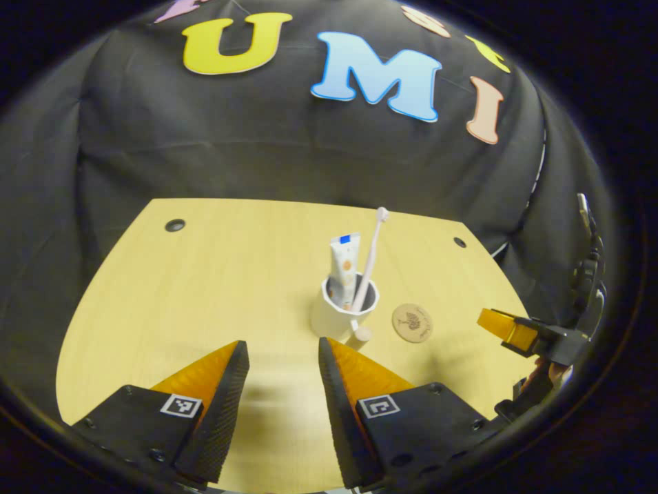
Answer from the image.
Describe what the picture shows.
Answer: A gripper with black and orange fingers faces a light wooden table holding a white cup with a toothbrush and a tube in it, with a coaster beside it, and colorful letters hang on a black cloth behind.
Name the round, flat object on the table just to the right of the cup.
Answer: a round brown coaster
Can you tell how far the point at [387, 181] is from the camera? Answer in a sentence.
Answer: In camera coordinates, the point at [387, 181] has a depth of 72.9 centimeters.
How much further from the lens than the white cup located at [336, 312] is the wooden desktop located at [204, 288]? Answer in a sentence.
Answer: Compared with the white cup located at [336, 312], the wooden desktop located at [204, 288] is farther from the lens by 7.5 centimeters.
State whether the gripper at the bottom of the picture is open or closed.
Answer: open
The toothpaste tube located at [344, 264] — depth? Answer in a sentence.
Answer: The distance from the camera to the toothpaste tube located at [344, 264] is 27.4 centimeters.
